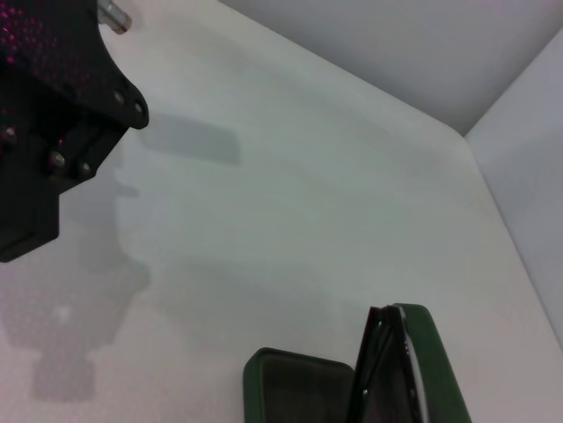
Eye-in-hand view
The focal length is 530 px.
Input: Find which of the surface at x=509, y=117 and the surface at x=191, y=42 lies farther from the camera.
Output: the surface at x=509, y=117
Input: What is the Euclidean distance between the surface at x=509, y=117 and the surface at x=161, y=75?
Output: 50.6 cm
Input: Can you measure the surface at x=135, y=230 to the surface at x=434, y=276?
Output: 26.9 cm
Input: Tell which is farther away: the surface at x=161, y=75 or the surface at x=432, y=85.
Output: the surface at x=432, y=85
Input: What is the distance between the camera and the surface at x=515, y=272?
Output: 57.5 cm
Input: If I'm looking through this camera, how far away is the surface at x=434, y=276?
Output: 47.1 cm
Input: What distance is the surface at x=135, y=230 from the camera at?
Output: 32.3 cm
